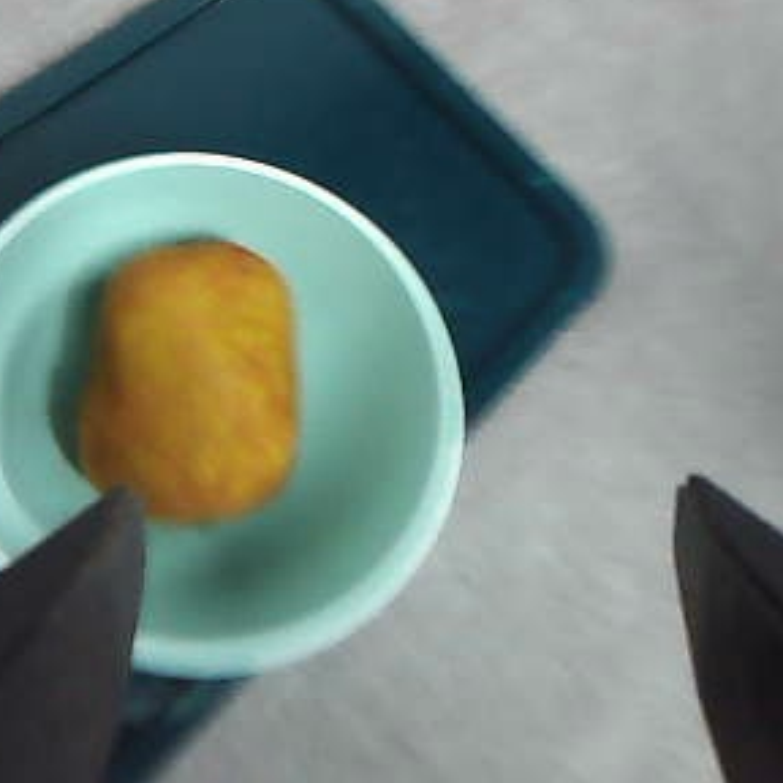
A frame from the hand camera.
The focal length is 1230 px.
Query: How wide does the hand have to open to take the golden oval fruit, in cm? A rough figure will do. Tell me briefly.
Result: Around 5 centimetres, I'd say.
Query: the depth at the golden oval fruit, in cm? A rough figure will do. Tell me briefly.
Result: The depth is 30 centimetres.
